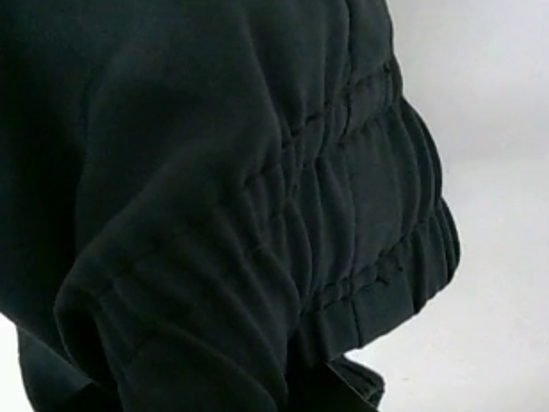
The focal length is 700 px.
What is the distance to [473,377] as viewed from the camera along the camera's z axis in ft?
1.208

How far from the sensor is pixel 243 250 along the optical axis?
97 mm

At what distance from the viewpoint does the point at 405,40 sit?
0.249 metres

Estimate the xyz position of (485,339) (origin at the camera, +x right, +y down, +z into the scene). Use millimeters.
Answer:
(106, 67, 353)

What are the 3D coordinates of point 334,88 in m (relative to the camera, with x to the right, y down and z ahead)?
(0.010, -0.021, 0.123)

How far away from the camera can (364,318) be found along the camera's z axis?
12.4cm

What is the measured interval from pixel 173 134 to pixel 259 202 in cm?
1.7

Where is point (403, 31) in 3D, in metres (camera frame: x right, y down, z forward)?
(0.045, -0.061, 0.246)

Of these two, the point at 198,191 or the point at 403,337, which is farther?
the point at 403,337

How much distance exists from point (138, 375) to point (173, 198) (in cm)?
2.4

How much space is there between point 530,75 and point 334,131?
17.7 centimetres

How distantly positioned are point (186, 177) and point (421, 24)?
0.569 feet

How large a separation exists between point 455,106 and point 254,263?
0.629 feet

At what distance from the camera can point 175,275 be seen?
92mm

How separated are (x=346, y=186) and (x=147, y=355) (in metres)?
0.051

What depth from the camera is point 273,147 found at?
0.106 metres

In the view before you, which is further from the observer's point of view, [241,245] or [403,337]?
[403,337]

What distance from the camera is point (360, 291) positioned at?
12.5 cm

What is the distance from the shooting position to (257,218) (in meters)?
0.100

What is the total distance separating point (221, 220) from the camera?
0.317 feet
